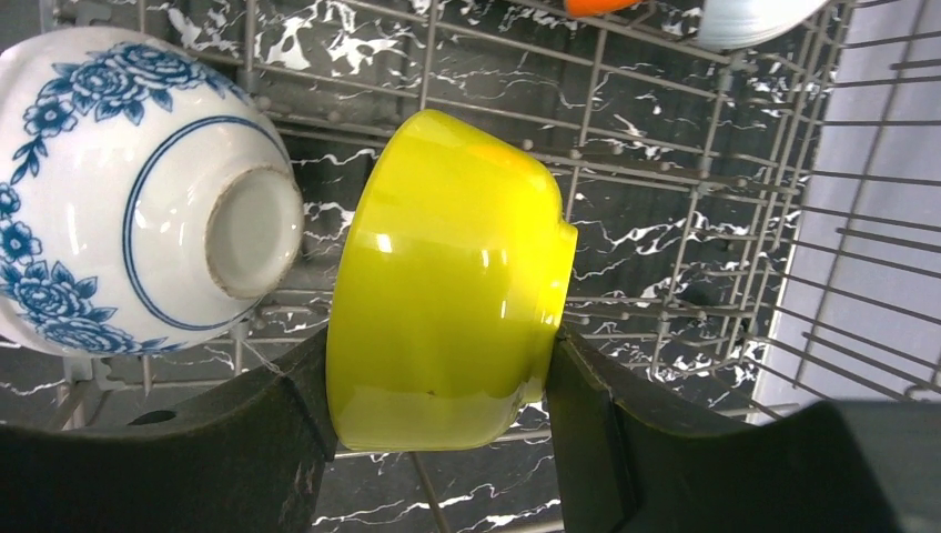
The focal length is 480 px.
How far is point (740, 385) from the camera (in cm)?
51.1
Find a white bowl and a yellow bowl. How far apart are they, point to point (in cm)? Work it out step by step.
White bowl: pixel (151, 213), depth: about 13.7 cm
Yellow bowl: pixel (458, 252), depth: about 11.4 cm
Gap across the image: about 8.9 cm
Depth gap = 13.7 - 11.4 = 2.3 cm
Distance = sqrt(gap across the image^2 + depth gap^2) = sqrt(8.9^2 + 2.3^2) = 9.2 cm
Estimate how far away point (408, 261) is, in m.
0.111
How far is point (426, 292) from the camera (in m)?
0.112
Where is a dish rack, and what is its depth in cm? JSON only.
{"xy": [687, 327], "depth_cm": 45.4}
